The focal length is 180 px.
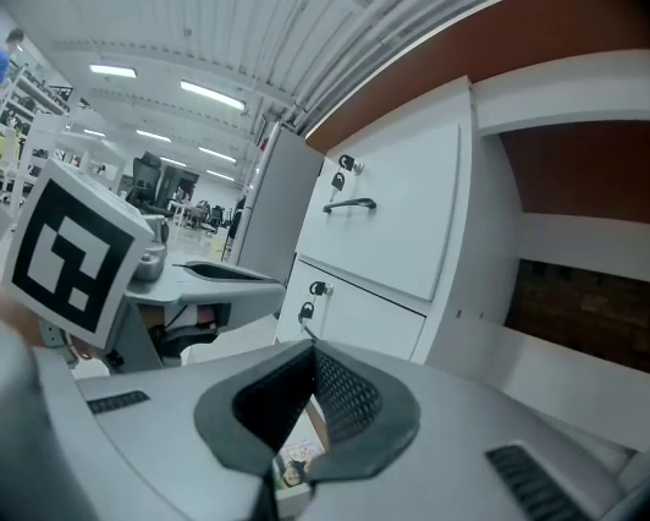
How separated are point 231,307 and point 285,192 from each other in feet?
5.364

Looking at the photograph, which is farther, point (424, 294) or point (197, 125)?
point (197, 125)

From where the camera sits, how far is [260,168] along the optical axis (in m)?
1.452

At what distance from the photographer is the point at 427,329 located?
5.45 inches

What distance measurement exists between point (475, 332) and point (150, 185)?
3139 millimetres

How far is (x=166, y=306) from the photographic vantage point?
0.270 feet

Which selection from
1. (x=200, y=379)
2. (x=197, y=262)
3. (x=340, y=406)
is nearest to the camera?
(x=200, y=379)

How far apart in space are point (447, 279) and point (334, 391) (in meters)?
0.117

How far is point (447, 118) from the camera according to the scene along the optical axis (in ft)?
0.477

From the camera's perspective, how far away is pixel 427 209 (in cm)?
15.5

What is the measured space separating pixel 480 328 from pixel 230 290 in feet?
0.972

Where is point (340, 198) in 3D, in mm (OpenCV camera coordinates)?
(25, -100, 289)

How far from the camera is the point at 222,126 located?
323.6 centimetres

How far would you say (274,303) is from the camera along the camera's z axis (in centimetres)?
15.3

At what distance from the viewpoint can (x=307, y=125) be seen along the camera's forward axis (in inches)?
112.72

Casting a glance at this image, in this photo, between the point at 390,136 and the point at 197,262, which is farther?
the point at 390,136

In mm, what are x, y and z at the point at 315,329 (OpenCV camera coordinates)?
(-14, 108, 279)

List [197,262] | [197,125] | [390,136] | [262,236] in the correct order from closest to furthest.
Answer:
[197,262] → [390,136] → [262,236] → [197,125]

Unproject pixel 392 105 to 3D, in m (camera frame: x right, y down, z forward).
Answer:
(0.105, -0.232, 0.219)

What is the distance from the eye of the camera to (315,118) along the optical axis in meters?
2.575

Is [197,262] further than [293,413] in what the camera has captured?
Yes

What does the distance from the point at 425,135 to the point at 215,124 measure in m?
4.897

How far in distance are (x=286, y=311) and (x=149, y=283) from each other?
32.5cm
